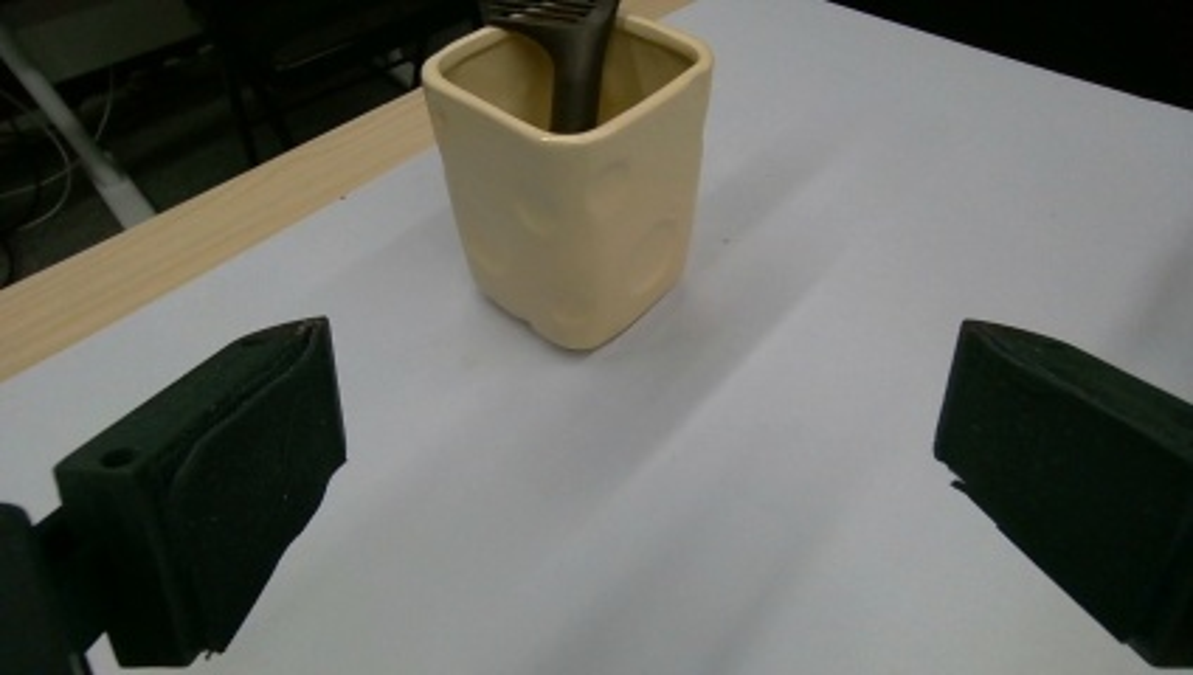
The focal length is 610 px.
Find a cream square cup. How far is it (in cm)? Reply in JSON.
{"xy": [572, 203], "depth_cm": 19.7}
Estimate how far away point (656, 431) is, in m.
0.244
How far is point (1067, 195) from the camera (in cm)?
32.9
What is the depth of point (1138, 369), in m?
0.256
